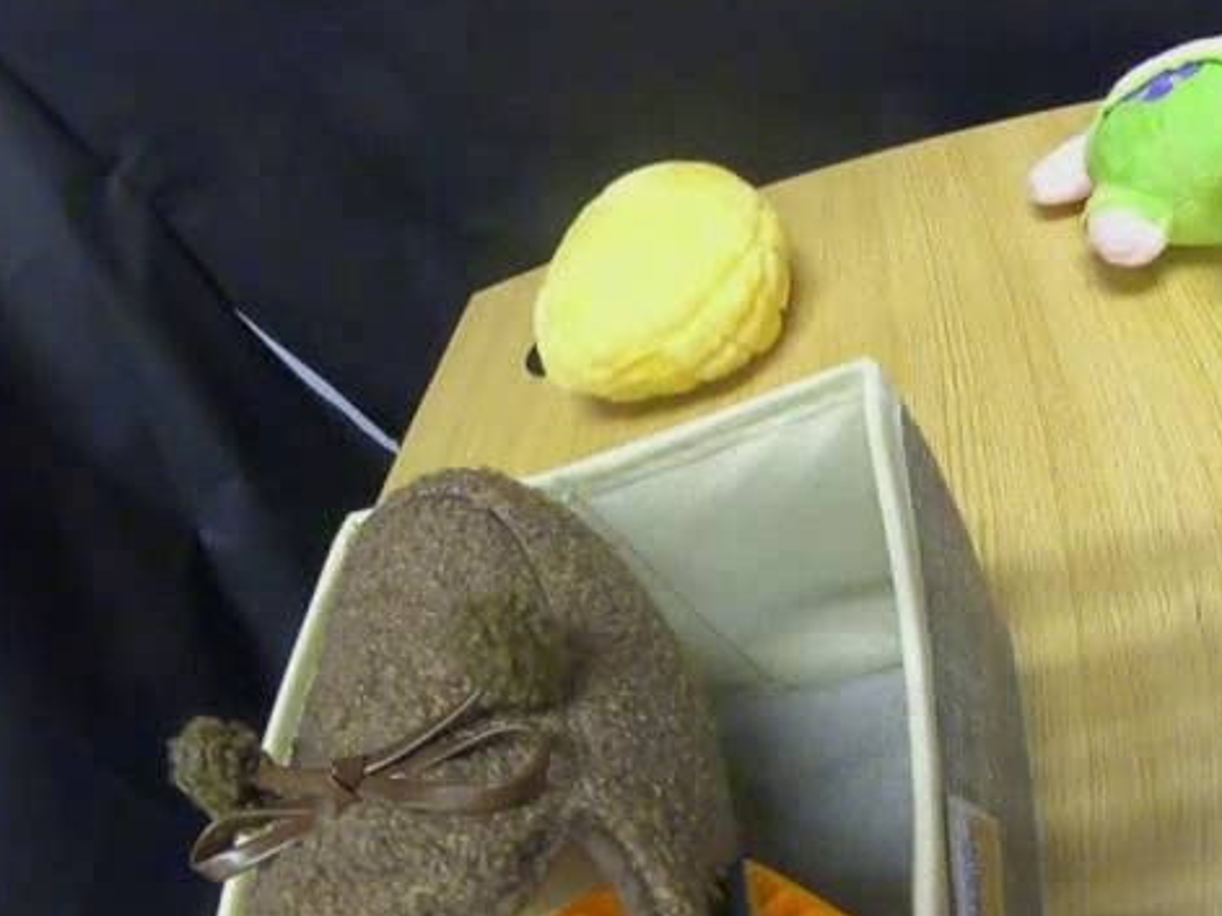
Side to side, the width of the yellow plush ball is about 5.4 inches.
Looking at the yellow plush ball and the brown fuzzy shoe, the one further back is the yellow plush ball.
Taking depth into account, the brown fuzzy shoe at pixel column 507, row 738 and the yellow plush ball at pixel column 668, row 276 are 14.0 inches apart.
